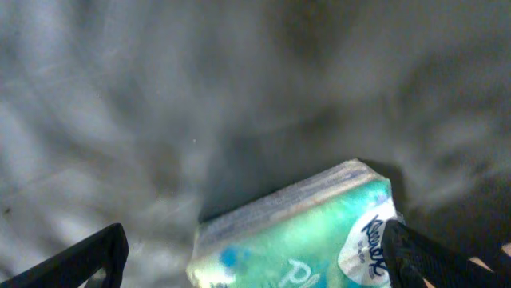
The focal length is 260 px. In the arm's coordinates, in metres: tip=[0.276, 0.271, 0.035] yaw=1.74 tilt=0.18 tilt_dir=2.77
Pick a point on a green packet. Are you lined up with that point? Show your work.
Green packet: pixel (297, 240)
Going straight down, the gripper lands at: (254, 236)
Offset right in the picture ≈ 0.013 m
Offset up in the picture ≈ 0.002 m
Picture right, in the arm's axes = (cos(yaw), sin(yaw)) = (cos(1.74), sin(1.74)) = (-0.168, 0.986)
Picture up, in the arm's axes = (-sin(yaw), cos(yaw)) = (-0.986, -0.168)
Move = offset right × picture right + offset up × picture up = 0.013 × (-0.168, 0.986) + 0.002 × (-0.986, -0.168) = (-0.004, 0.012) m
Target = tip + move = (0.276, 0.271) + (-0.004, 0.012) = (0.272, 0.283) m
Distance to move = √((-0.004)² + 0.012²) = 0.013 m
Lined up (within 0.02 m)? 0.013 < 0.02, so yes
